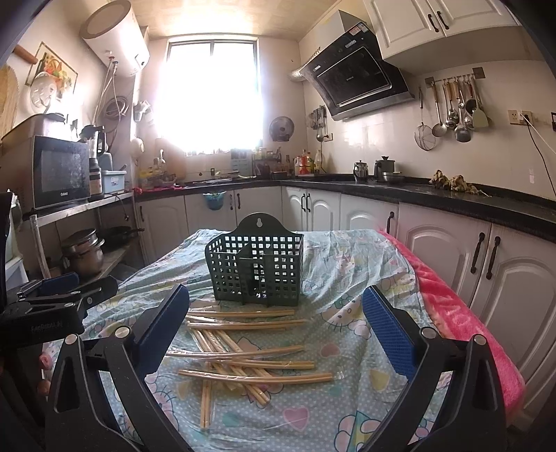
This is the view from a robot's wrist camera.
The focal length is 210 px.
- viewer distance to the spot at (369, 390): 7.1 inches
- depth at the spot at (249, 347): 10.9 inches
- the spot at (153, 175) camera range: 70.4 inches
